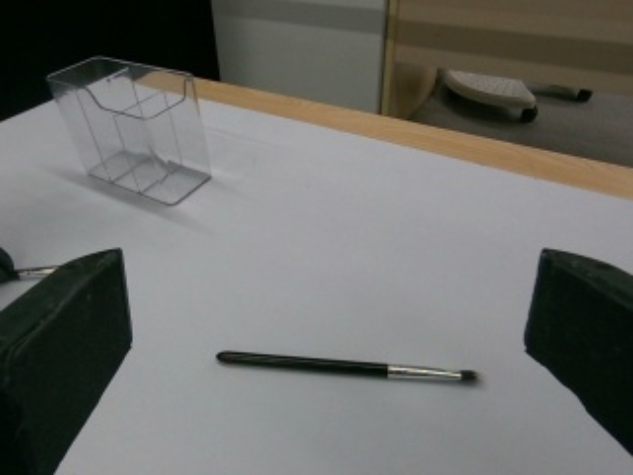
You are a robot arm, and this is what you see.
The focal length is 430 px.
<question>From the camera's viewpoint, is the surface at (349, 270) closer in than the surface at (430, 349)? Reply YES or NO.</question>
<answer>NO</answer>
<question>Please estimate how far the surface at (594, 232) lies from the surface at (404, 349).</question>
<answer>Approximately 193 millimetres</answer>
<question>Estimate how far from the lens the surface at (333, 390) is.</question>
<answer>Approximately 244 millimetres</answer>
<question>How far are the surface at (333, 183) and the surface at (430, 349) from each other?</question>
<answer>Approximately 190 millimetres</answer>
